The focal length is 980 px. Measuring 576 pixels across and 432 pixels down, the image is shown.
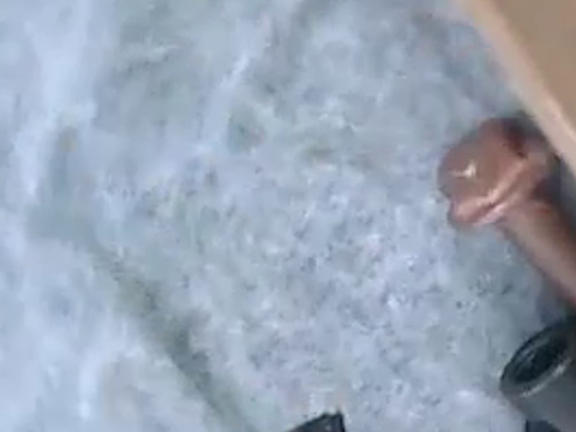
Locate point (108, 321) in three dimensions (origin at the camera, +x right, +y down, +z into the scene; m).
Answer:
(-0.031, 0.018, 0.176)

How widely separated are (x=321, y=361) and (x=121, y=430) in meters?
0.04

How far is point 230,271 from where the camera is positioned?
0.17 m

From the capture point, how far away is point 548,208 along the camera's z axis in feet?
0.53

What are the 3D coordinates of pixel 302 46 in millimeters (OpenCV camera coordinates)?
(3, -28, 168)

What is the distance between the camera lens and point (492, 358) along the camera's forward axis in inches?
6.86

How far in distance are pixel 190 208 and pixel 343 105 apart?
31mm

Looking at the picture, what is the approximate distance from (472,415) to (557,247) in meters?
0.04

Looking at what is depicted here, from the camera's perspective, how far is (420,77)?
0.548ft

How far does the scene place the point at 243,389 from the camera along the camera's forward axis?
0.581 feet

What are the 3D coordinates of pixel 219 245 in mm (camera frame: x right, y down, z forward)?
(-12, 5, 173)

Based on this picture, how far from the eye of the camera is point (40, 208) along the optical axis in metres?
0.17

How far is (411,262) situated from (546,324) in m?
0.03

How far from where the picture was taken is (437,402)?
0.18m

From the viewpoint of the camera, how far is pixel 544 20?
16.5 centimetres

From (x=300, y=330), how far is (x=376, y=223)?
0.02m

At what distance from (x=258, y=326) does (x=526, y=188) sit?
53mm

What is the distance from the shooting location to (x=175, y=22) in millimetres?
168
